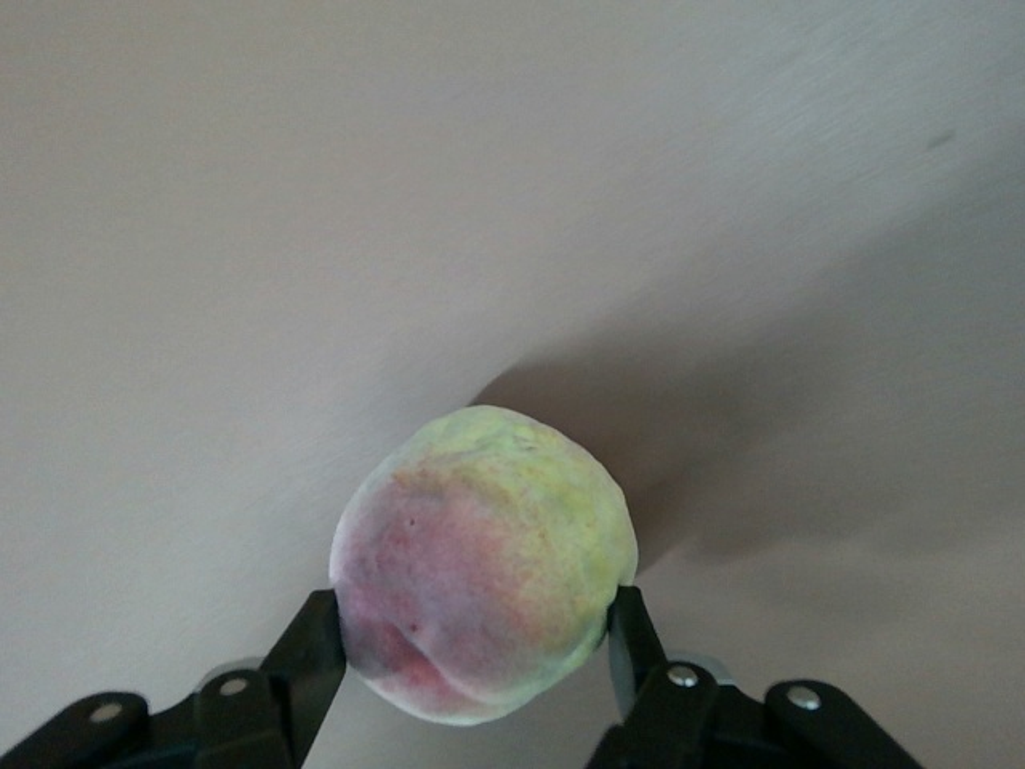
**Question:** I'd like to know the width of the peach at pixel (486,543). Report lengths in meters. Reply in plain English.
**Answer:** The width of the peach at pixel (486,543) is 0.073m.

**Question:** what depth is the peach at pixel (486,543) at
Report lengths in meters. Reply in plain English.
**Answer:** The peach at pixel (486,543) is at a depth of 0.127m.

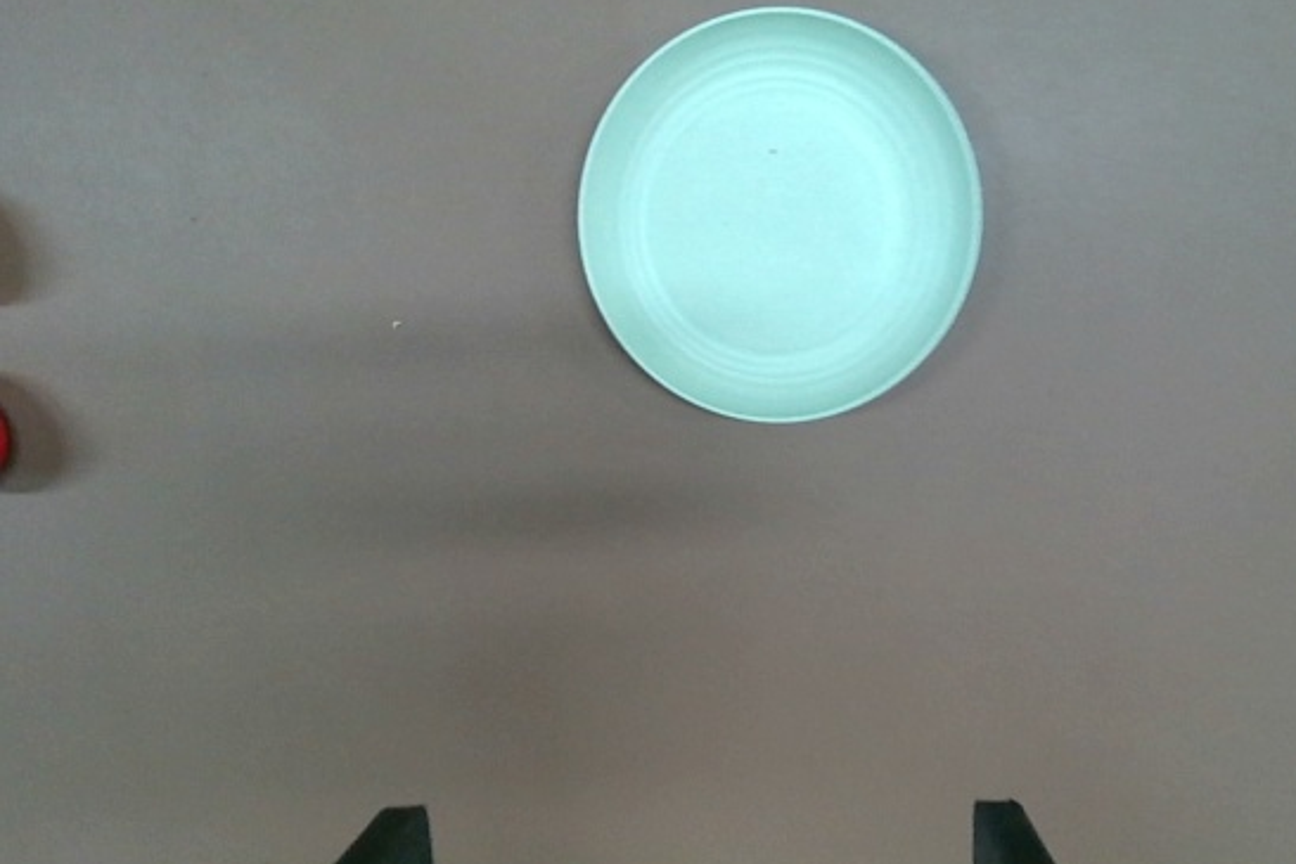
**Question:** I'd like to know the width of the green plate at pixel (783,221). Report lengths in meters. Reply in plain English.
**Answer:** The width of the green plate at pixel (783,221) is 0.228m.

**Question:** what depth is the green plate at pixel (783,221) at
Report lengths in meters. Reply in plain English.
**Answer:** The green plate at pixel (783,221) is at a depth of 0.533m.

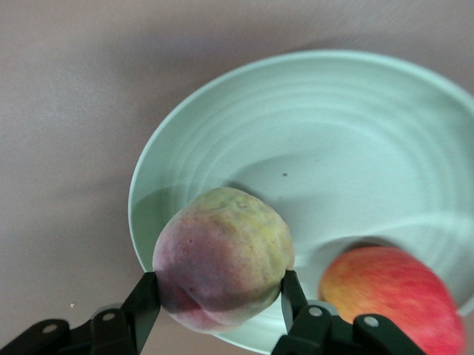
**Question:** what depth is the plate at pixel (352,142) at
Report lengths in meters. Reply in plain English.
**Answer:** The plate at pixel (352,142) is at a depth of 0.169m.

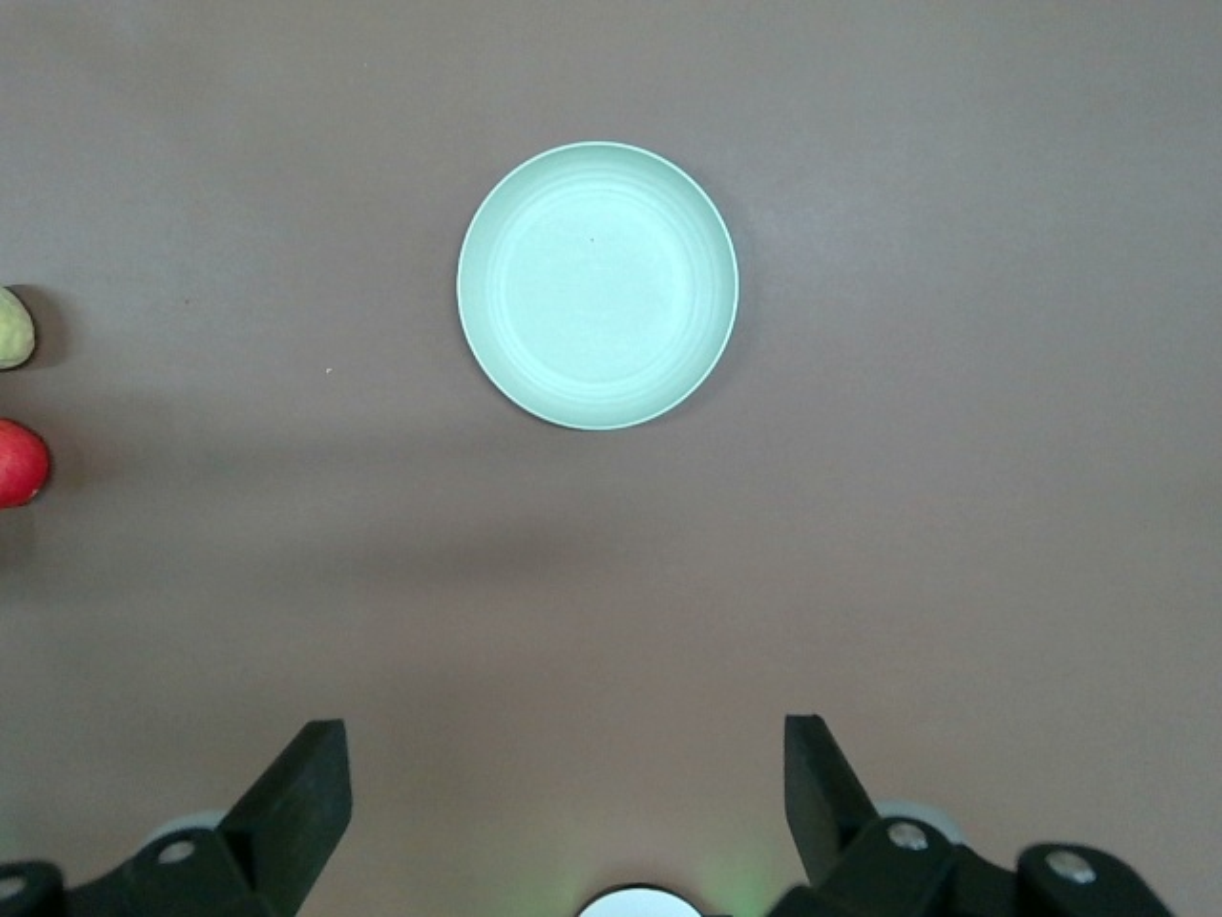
**Question:** what depth is the apple at pixel (23,453) at
Report lengths in meters. Reply in plain English.
**Answer:** The apple at pixel (23,453) is at a depth of 0.601m.

